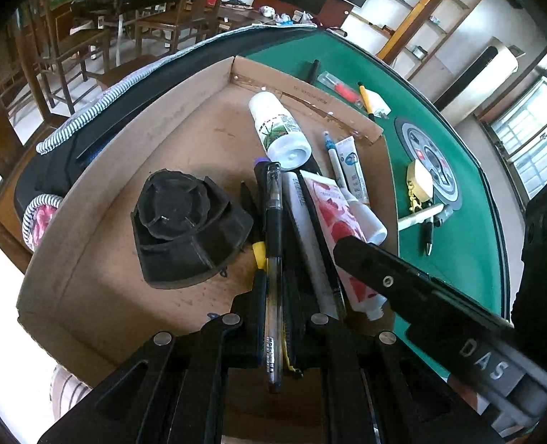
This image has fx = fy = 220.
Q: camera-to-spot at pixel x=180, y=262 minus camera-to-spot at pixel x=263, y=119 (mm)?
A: -74 mm
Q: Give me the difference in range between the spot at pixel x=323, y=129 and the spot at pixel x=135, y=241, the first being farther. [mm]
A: 147 mm
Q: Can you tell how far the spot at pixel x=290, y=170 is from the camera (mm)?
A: 169 mm
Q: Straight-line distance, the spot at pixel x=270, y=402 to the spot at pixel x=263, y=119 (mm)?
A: 210 mm
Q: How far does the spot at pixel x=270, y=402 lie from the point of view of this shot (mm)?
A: 105 mm
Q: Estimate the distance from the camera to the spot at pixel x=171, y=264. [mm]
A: 96 mm
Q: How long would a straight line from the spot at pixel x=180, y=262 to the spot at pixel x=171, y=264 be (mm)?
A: 4 mm
